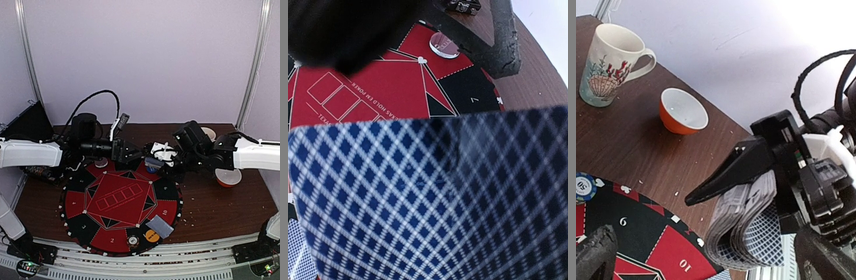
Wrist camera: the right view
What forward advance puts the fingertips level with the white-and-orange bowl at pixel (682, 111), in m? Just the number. 0.415
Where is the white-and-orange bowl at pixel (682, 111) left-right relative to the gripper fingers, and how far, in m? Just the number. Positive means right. -0.057
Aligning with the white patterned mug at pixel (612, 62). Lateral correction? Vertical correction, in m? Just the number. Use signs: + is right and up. [-0.152, 0.046]
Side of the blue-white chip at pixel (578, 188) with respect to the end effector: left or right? left
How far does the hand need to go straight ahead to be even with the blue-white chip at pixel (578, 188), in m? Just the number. 0.123
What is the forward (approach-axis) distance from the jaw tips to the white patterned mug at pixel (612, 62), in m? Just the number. 0.273
